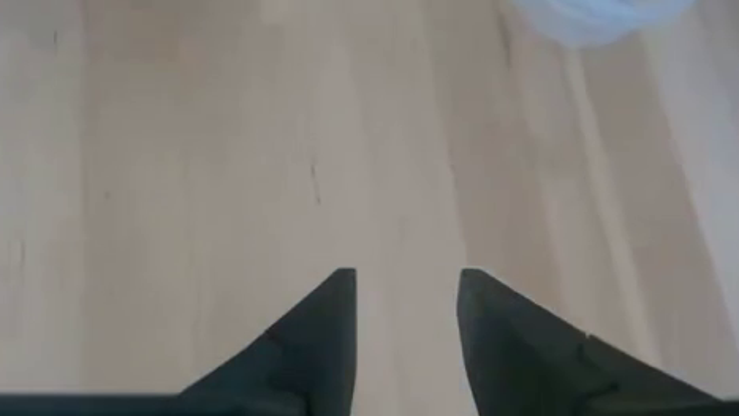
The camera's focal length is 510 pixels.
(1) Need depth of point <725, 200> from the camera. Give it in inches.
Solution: 12.4 in
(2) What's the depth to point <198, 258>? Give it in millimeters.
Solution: 249 mm
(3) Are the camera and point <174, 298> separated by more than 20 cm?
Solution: yes
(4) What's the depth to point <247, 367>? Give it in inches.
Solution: 2.6 in
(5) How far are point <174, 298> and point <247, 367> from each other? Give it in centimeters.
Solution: 19.4 cm
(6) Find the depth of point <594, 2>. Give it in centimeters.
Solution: 28.7 cm
